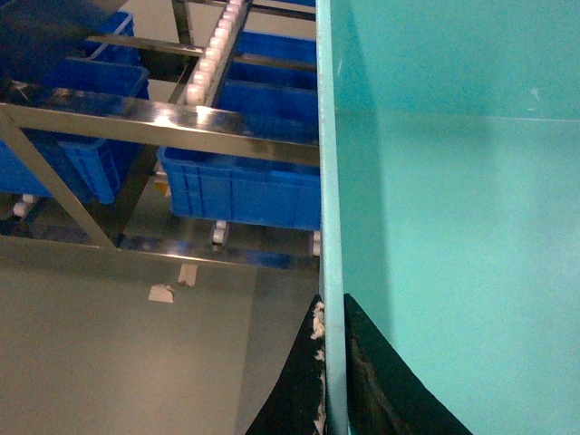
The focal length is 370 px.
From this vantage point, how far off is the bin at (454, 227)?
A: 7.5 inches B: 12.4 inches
A

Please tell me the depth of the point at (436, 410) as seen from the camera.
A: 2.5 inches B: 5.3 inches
A

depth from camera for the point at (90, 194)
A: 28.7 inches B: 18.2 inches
A

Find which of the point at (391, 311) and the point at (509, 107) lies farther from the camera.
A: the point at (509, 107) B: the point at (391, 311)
A

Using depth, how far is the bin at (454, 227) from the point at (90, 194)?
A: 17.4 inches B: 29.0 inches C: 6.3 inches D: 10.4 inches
B

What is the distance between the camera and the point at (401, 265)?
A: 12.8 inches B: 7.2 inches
B

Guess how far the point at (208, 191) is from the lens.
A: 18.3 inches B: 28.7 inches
B

